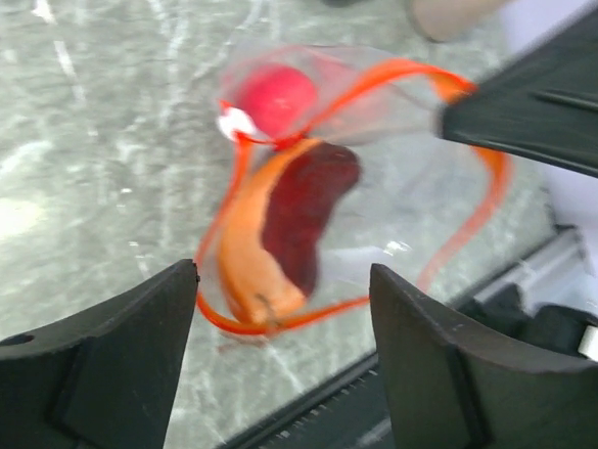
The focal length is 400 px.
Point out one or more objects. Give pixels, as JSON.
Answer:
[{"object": "red round fruit", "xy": [278, 98]}]

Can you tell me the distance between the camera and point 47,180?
1.061ft

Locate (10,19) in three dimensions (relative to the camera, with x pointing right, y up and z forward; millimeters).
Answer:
(-231, 164, 317)

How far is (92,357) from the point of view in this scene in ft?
0.25

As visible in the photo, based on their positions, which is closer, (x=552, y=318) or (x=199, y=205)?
(x=199, y=205)

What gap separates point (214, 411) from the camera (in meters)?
0.38

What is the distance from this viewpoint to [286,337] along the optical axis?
16.38 inches

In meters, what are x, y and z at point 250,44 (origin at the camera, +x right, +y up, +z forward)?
(-0.050, 0.186, 0.412)

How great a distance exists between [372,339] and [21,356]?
442mm

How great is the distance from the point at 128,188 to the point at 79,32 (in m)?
0.14

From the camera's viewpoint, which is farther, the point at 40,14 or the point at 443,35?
the point at 443,35

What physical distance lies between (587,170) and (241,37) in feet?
1.16

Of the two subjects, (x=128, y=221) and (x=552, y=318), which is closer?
(x=128, y=221)

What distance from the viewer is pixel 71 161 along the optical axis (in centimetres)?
33.2

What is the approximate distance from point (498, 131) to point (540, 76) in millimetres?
23

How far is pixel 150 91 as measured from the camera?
0.36 metres

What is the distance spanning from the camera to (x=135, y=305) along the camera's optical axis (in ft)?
0.32

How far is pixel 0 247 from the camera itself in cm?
30.7
